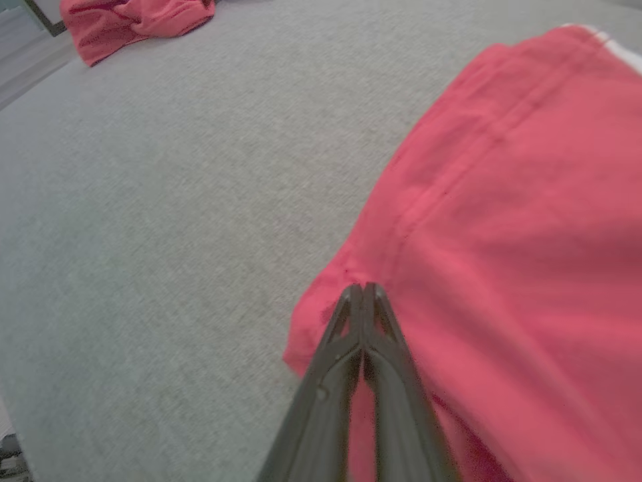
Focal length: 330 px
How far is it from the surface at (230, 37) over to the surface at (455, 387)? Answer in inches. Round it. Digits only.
12

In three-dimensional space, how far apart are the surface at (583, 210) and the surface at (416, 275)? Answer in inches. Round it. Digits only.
2

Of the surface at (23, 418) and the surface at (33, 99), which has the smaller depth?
surface at (23, 418)

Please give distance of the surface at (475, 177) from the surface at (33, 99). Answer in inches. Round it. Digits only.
17

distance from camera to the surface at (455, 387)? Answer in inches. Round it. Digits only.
3

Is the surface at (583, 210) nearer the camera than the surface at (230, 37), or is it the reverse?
surface at (583, 210)

